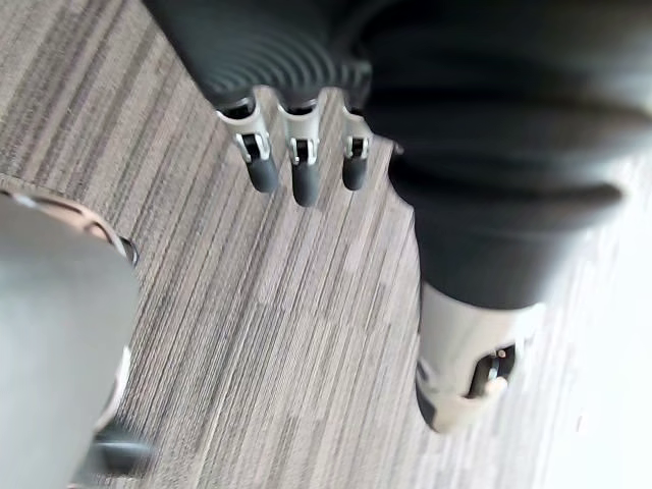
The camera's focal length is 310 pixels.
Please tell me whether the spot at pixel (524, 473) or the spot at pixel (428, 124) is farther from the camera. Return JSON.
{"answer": "spot at pixel (524, 473)"}
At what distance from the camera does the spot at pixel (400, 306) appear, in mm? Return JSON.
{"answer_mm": 806}
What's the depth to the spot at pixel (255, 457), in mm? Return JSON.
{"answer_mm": 618}
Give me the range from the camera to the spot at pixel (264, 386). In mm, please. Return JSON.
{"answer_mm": 624}
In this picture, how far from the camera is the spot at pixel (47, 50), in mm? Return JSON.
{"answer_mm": 441}
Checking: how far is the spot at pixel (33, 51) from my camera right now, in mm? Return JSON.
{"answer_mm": 433}
